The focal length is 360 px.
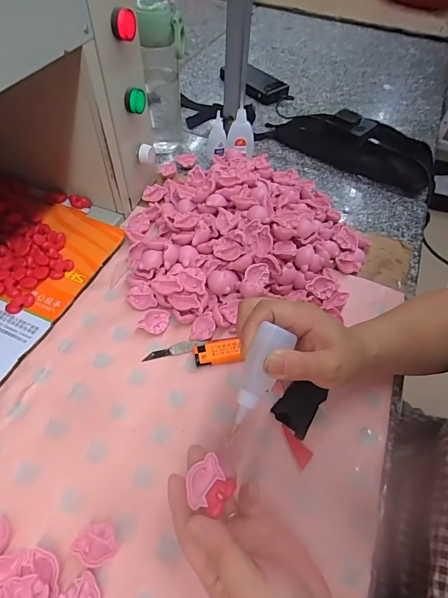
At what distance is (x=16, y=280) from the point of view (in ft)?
1.37

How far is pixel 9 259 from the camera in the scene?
43.8 cm

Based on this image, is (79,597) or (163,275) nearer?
(79,597)

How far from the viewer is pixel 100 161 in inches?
17.71

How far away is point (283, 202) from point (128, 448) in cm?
35.2

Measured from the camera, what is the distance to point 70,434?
0.34 m

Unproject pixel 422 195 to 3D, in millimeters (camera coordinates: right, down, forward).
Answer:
(321, -167, 588)

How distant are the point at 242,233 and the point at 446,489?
0.31m

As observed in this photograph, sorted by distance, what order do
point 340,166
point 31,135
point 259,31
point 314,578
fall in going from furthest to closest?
point 259,31, point 340,166, point 31,135, point 314,578

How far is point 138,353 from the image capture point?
399 millimetres

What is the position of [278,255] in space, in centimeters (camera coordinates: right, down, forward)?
(6.5, -5.2, 43.3)

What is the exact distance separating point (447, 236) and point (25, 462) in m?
1.63

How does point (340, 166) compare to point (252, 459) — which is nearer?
point (252, 459)

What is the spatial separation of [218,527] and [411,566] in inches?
7.88

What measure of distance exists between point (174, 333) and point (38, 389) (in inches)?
5.79

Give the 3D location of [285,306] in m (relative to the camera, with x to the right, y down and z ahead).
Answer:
(0.046, 0.006, 0.268)

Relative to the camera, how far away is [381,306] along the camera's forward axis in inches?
18.38

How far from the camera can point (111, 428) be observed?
1.142 ft

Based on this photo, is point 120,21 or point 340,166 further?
point 340,166

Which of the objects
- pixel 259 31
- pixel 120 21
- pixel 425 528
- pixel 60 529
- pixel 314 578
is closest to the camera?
pixel 314 578

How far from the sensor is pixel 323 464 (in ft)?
1.10

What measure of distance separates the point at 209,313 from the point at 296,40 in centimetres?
83.9

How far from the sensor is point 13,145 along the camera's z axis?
45.2 centimetres
